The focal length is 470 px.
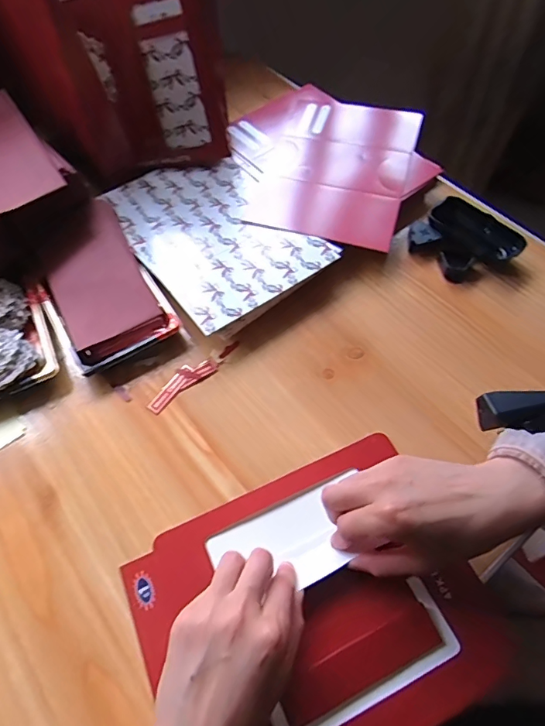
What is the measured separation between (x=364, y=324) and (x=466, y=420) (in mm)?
142

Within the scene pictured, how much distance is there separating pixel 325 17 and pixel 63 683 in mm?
1517

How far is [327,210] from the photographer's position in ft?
1.901

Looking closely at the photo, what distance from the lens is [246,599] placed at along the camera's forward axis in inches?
11.91

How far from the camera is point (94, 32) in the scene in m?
0.518

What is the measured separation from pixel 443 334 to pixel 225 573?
325 mm

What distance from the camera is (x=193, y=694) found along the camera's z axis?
27.8 centimetres

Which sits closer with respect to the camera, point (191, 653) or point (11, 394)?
point (191, 653)

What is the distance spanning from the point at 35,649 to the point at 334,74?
159.6cm

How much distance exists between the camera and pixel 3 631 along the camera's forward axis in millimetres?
360

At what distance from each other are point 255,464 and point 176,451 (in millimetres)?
75

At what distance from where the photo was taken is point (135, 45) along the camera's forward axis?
20.58 inches

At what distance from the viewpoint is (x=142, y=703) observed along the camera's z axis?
0.336m

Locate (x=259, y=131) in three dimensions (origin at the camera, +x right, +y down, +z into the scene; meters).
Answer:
(-0.017, -0.316, 0.635)

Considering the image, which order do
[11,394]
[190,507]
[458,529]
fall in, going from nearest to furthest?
[458,529], [190,507], [11,394]

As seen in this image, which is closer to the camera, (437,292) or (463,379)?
(463,379)

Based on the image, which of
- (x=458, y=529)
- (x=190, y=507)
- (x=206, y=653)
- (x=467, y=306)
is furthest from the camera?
(x=467, y=306)

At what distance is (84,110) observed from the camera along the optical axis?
0.530 m

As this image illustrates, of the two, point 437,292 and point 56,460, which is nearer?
point 56,460

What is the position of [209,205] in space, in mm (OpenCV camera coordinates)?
(-76, -191, 564)

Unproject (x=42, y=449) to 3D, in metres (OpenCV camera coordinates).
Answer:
(-0.218, 0.082, 0.442)

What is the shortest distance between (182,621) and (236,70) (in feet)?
2.667

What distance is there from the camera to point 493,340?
492mm
